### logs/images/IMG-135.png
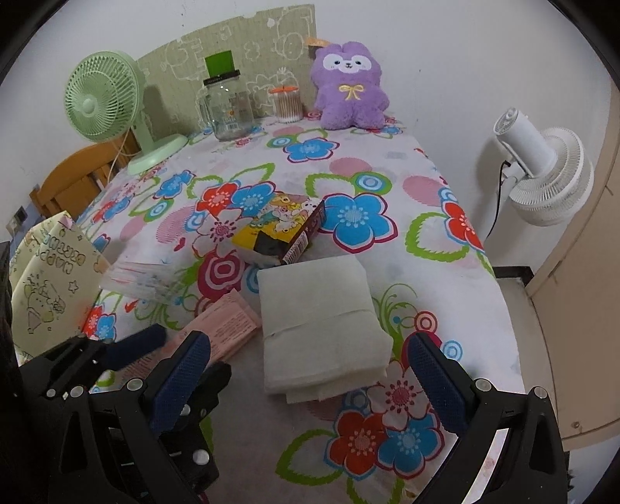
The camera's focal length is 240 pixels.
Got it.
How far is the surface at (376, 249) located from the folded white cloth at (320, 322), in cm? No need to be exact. About 9 cm.
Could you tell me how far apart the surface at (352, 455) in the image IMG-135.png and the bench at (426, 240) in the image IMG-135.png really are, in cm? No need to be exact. I get 18 cm.
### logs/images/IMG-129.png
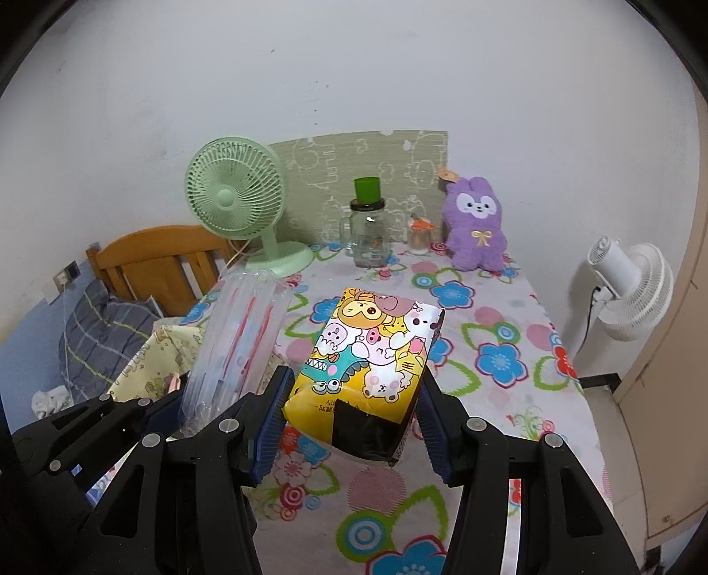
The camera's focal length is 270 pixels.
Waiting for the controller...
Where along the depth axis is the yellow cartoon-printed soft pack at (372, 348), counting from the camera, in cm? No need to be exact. Around 11 cm.
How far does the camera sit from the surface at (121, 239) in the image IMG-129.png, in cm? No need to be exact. Approximately 77 cm.
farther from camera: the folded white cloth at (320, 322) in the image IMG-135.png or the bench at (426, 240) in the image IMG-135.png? The bench.
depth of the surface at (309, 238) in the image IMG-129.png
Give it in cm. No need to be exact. I'd say 72 cm.
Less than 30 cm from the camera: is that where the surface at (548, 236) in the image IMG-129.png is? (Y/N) N.
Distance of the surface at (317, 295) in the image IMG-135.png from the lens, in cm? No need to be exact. I'd estimate 14 cm.
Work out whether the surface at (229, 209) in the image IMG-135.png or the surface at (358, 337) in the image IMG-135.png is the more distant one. The surface at (229, 209) in the image IMG-135.png, it's more distant.
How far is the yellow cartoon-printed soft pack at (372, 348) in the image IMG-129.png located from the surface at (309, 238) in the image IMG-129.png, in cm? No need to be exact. approx 65 cm
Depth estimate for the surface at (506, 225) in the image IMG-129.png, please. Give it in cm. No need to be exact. That's 60 cm.
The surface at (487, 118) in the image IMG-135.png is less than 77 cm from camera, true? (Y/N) Y.
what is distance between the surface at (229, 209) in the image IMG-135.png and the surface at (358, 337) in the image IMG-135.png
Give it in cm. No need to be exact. Around 20 cm.
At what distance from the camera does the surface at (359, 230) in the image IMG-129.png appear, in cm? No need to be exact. That's 54 cm.
